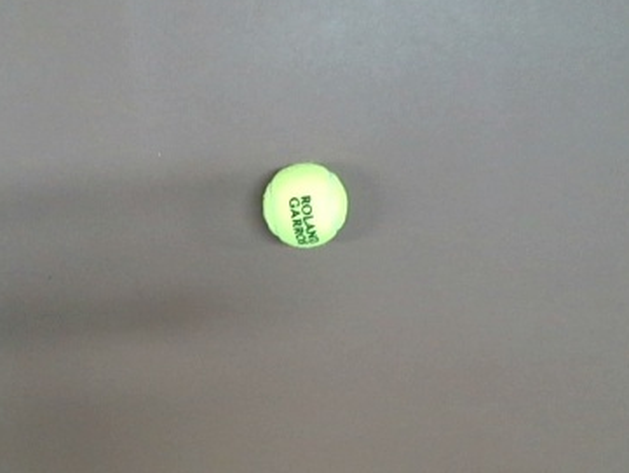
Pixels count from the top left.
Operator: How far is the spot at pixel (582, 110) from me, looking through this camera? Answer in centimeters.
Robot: About 58cm.
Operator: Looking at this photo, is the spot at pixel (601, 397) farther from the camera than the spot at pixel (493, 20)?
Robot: Yes.
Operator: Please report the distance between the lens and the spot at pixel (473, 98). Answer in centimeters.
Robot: About 57cm.
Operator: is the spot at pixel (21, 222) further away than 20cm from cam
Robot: Yes.
